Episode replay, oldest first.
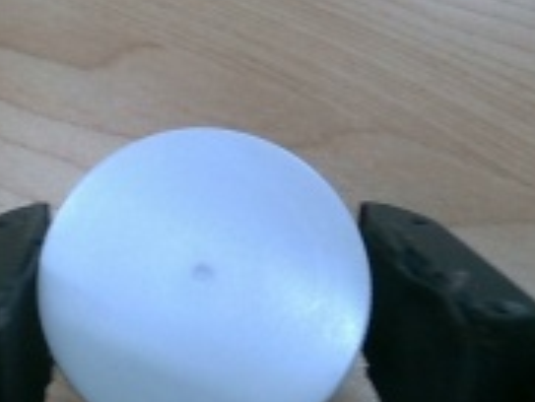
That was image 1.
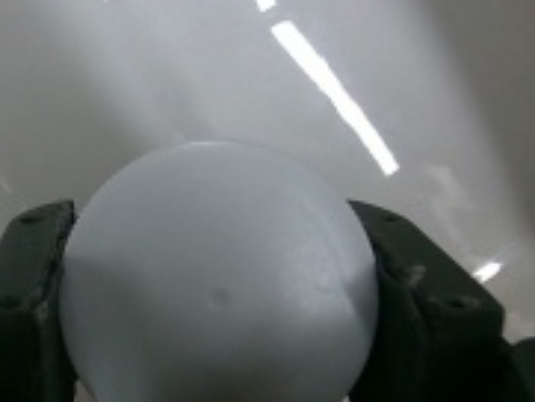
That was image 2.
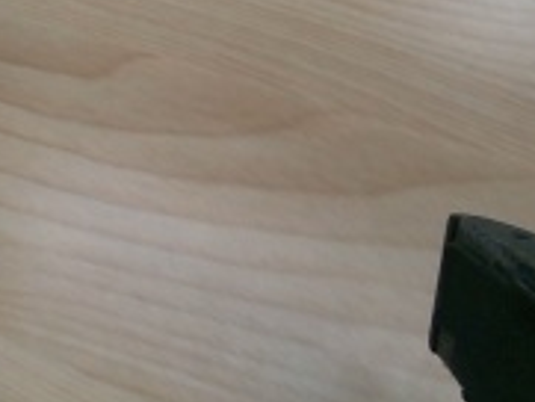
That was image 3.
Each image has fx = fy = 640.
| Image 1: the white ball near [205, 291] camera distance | 6.8cm |
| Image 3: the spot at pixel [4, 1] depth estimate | 18.3cm |
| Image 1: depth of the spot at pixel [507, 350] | 7.2cm |
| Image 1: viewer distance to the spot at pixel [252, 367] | 6.6cm |
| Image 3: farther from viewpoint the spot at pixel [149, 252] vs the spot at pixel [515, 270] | the spot at pixel [149, 252] |
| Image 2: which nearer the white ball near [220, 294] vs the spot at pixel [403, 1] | the white ball near [220, 294] |
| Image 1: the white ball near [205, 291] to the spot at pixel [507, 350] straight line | 3.2cm |
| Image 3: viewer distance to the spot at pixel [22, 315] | 14.0cm |
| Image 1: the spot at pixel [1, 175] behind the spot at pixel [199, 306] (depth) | 6.7cm |
